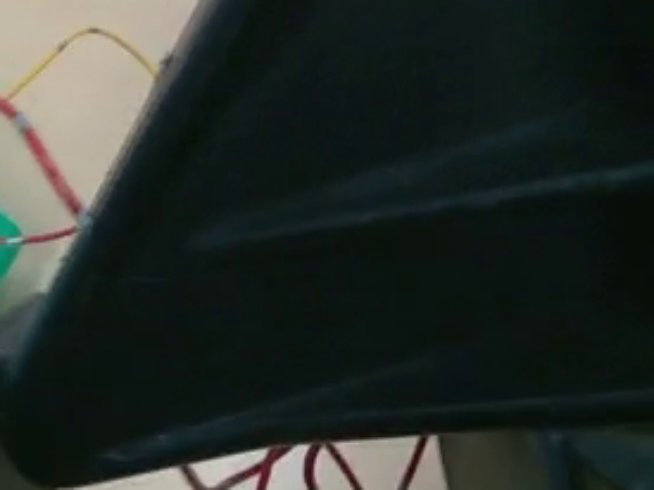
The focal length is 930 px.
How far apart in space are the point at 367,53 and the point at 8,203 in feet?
0.904

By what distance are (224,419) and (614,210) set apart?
0.046 metres

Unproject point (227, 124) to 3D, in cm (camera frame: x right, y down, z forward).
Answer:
(-1.0, -1.2, 8.9)

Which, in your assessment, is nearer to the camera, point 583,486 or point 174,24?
point 583,486

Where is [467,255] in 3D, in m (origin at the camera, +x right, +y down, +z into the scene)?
(0.014, 0.001, 0.091)

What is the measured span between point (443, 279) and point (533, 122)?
1.7 cm

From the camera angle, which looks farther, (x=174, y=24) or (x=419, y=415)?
(x=174, y=24)

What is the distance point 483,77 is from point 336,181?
1.7cm

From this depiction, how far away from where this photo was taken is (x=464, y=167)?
0.088 m

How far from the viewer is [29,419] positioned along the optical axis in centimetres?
10.4

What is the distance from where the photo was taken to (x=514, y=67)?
85 mm

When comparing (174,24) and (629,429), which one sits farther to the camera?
(174,24)

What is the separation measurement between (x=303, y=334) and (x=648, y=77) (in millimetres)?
41

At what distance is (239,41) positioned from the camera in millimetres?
84

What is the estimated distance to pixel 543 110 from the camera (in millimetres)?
87

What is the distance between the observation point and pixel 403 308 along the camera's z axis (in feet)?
0.309

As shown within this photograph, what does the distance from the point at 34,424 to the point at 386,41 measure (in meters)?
0.058

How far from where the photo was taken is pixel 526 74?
0.085 m

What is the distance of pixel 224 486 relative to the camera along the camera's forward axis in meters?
0.292

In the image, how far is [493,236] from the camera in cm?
9.0

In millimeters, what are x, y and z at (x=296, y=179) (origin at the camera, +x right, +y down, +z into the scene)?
(-3, -6, 90)
